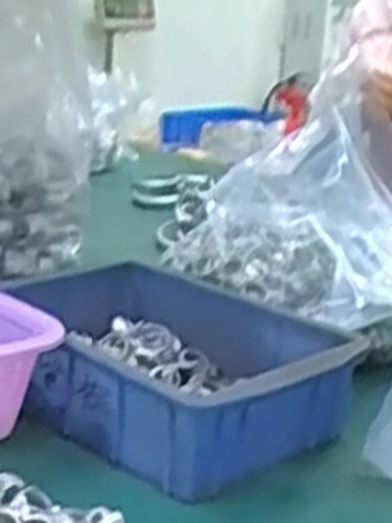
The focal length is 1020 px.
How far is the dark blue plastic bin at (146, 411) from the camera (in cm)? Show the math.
Edge pixels: (7, 289), (347, 405)
Physical size ≈ 25.8 cm
Size in the image = √((347 - 7)² + (405 - 289)²) = 359 px
Depth = focal length × physical size / size in the image = 1020 × 25.8 / 359 = 73.3 cm
